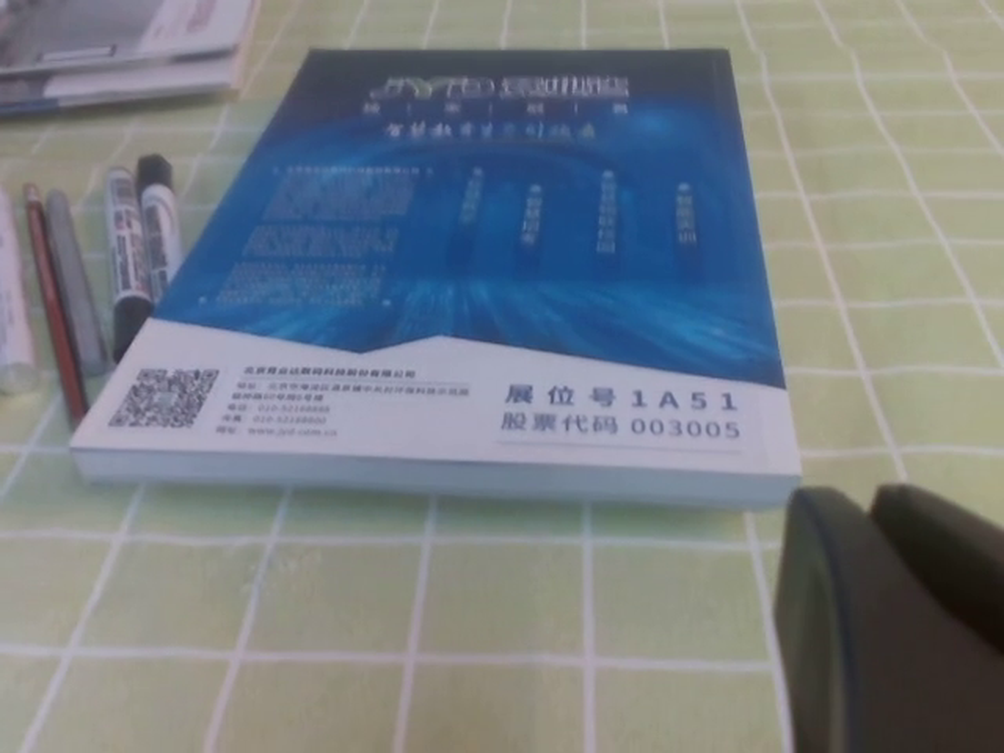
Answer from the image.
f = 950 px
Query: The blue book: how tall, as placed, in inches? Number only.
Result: 1.3
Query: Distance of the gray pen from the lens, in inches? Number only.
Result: 15.0
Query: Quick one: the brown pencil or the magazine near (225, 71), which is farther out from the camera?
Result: magazine
